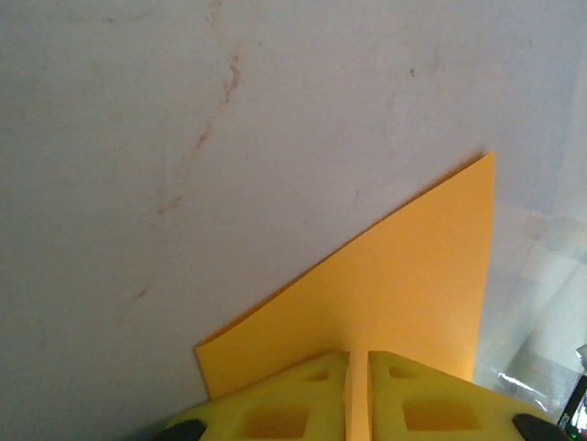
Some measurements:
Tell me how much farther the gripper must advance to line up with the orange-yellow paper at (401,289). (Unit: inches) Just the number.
0.8
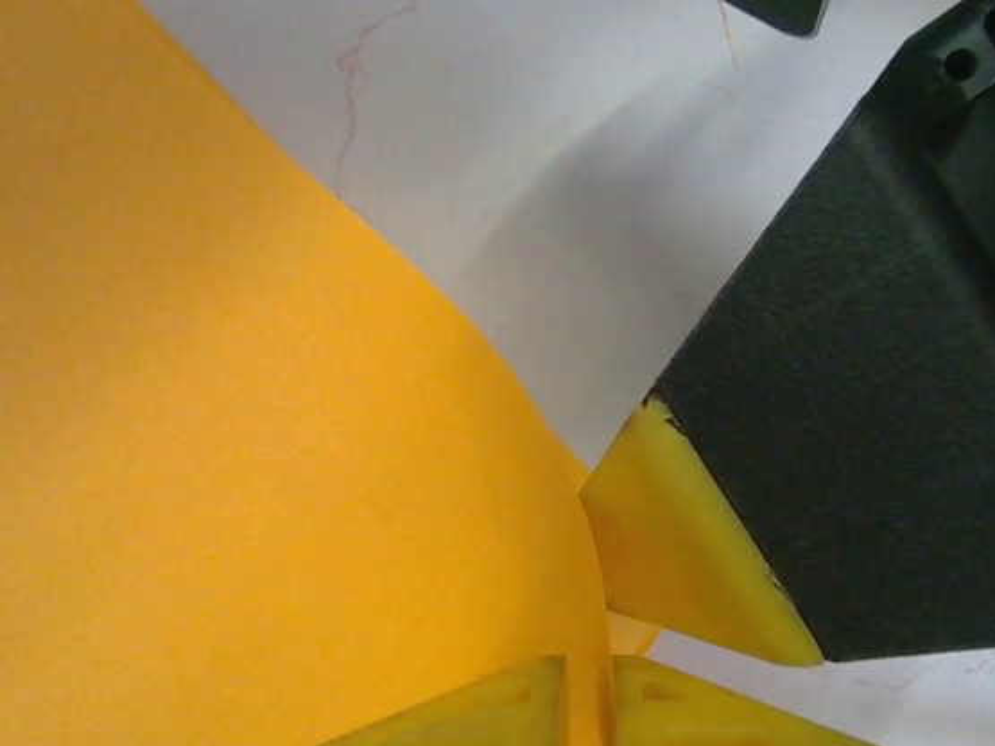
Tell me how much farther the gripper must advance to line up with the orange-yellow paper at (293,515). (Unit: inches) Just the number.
1.4
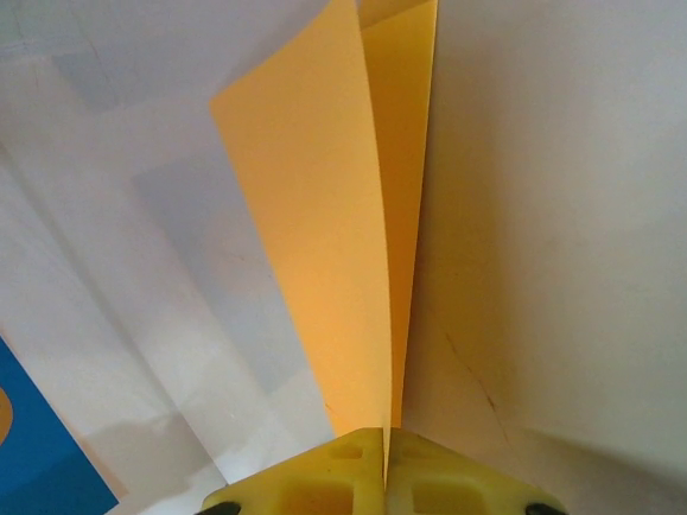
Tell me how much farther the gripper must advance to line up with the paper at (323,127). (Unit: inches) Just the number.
1.2
